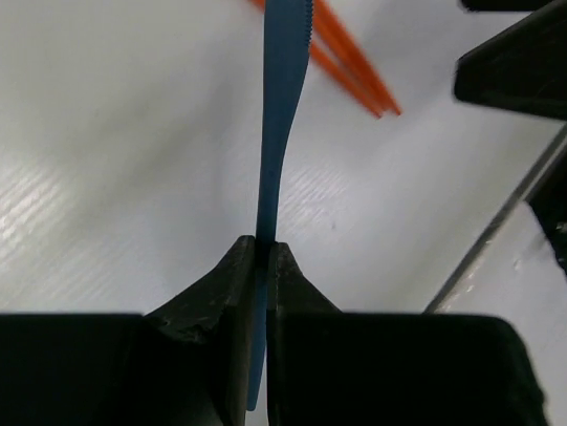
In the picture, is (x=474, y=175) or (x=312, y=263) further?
(x=474, y=175)

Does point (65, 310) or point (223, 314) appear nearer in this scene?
point (223, 314)

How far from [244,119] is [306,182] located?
5.7 centimetres

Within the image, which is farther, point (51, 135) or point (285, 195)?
point (285, 195)

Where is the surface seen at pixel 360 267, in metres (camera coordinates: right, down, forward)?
(0.054, 0.038, 0.294)

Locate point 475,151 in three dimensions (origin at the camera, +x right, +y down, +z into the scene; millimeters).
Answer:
(156, -50, 334)

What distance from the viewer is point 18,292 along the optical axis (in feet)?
0.669

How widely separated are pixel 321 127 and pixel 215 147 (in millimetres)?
73

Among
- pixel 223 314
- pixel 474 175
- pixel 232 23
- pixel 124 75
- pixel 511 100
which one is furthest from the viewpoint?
pixel 474 175

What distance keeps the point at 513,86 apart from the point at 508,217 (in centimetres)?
29.0

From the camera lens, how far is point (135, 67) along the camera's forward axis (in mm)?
219

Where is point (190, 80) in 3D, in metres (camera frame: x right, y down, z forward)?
(-0.053, -0.075, 0.231)

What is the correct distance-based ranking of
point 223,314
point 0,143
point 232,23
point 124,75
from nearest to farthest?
point 223,314 → point 0,143 → point 124,75 → point 232,23

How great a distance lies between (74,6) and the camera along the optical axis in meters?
0.203

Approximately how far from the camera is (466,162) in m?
0.331

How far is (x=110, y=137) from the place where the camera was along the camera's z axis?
21.6 cm

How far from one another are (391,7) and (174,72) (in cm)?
16.4

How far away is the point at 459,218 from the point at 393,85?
12.1 centimetres

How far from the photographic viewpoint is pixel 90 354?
32 mm

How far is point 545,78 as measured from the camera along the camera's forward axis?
0.317 feet

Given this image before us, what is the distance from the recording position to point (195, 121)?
0.235m

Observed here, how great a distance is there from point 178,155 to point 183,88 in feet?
0.125

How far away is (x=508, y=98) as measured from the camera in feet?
0.337
